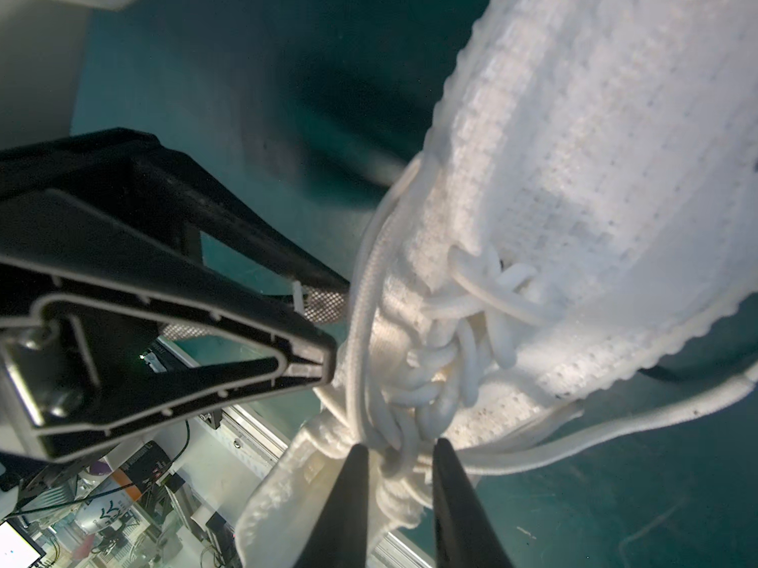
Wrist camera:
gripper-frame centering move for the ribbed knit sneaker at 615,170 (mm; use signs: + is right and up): [50, 71]
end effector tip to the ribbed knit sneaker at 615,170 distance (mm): 88
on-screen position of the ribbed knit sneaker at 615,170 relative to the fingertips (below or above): above
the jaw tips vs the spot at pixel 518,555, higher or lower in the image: higher
